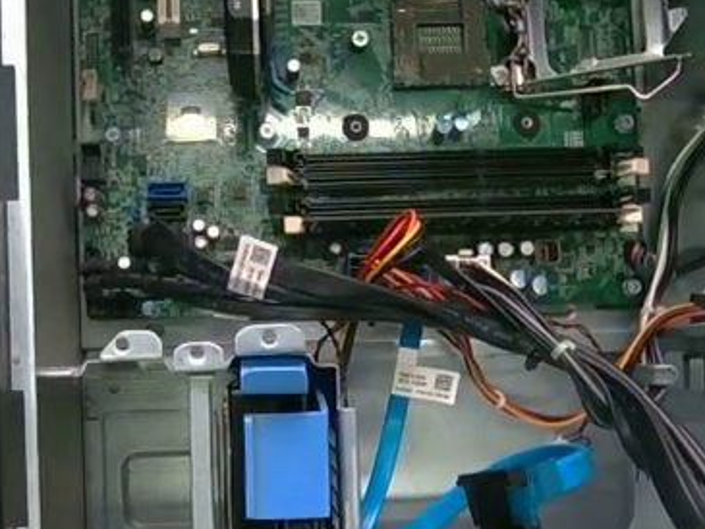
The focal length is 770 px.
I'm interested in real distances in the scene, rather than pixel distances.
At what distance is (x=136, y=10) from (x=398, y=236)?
0.160 m

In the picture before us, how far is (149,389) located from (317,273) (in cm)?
11.9

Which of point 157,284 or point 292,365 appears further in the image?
point 157,284

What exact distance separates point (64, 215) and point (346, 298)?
12.0 centimetres

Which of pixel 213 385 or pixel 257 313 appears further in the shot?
pixel 257 313

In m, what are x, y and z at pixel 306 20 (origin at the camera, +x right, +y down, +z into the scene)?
(-0.021, -0.106, 0.346)

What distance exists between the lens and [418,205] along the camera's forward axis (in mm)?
332

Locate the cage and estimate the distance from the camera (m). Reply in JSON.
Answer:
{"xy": [138, 485], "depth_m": 0.326}

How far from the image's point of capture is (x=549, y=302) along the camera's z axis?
0.344 meters

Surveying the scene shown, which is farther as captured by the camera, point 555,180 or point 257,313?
point 555,180

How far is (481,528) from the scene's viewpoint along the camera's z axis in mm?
164

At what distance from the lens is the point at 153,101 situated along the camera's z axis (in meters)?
0.332

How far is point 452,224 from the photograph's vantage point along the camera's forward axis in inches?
13.13

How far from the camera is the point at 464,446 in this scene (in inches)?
13.69

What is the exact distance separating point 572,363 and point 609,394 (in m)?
0.017

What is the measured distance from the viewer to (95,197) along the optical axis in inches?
12.58

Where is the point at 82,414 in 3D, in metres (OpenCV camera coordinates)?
(-0.120, 0.066, 0.325)

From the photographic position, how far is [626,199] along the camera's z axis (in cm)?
33.7
